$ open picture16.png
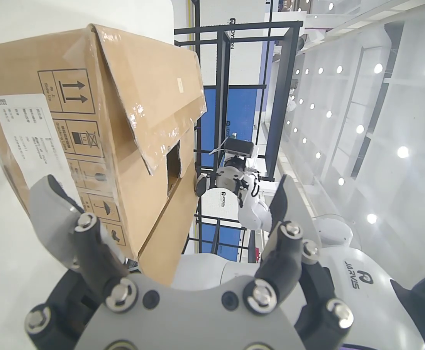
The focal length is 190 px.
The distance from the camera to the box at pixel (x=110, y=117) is 0.131 meters.
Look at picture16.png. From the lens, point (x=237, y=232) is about 3.912 meters away.
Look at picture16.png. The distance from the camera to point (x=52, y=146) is 0.148 meters.
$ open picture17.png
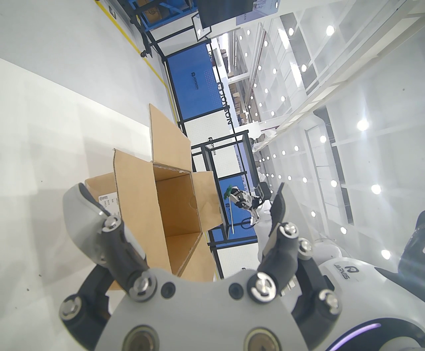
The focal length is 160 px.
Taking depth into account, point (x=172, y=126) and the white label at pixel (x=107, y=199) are 0.233 meters apart.
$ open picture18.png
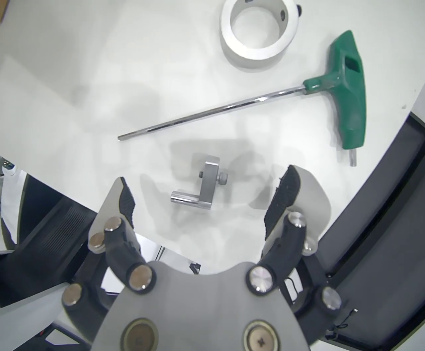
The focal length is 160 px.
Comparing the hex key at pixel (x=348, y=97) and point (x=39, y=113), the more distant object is point (x=39, y=113).
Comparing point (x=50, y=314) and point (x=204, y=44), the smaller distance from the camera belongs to point (x=204, y=44).
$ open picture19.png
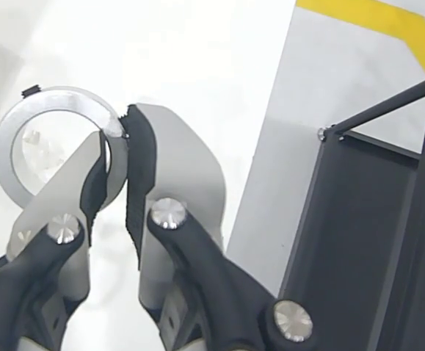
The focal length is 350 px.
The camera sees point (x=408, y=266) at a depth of 0.572 meters.
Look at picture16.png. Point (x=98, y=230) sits 0.071 meters from the camera.
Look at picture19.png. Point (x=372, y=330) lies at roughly 0.907 meters from the camera.
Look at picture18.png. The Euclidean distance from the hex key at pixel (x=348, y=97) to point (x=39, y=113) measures 0.263 meters.
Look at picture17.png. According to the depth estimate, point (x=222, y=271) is 3.338 meters from the camera.
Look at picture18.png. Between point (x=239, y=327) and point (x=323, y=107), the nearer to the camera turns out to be point (x=239, y=327).
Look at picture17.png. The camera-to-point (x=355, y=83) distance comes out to 3.382 meters.
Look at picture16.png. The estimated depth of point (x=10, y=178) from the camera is 0.178 meters.
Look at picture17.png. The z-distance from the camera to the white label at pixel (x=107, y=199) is 0.314 meters.
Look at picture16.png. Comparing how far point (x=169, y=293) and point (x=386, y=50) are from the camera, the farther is point (x=386, y=50).
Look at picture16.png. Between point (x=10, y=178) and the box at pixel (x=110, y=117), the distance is 0.167 meters.
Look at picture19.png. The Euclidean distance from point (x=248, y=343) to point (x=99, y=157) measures 0.069 meters.
